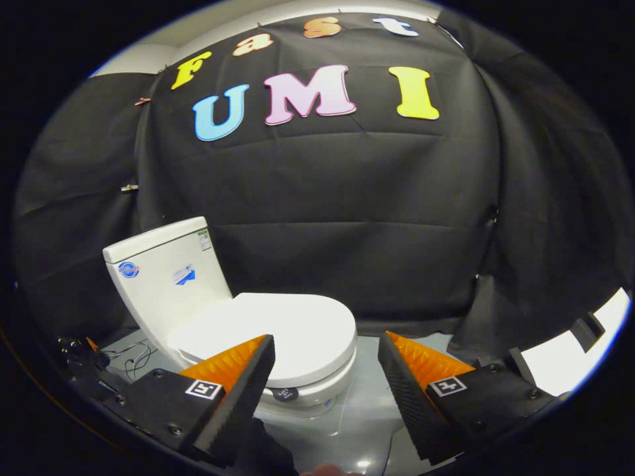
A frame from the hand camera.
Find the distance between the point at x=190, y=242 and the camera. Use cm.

Approximately 54.6 cm.

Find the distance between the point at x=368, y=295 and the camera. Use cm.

Approximately 79.9 cm.

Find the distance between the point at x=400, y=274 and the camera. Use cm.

Approximately 74.3 cm.

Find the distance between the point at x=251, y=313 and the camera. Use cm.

Approximately 48.3 cm.

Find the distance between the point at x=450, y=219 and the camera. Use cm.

Approximately 64.9 cm.

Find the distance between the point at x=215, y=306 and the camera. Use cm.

Approximately 59.2 cm.

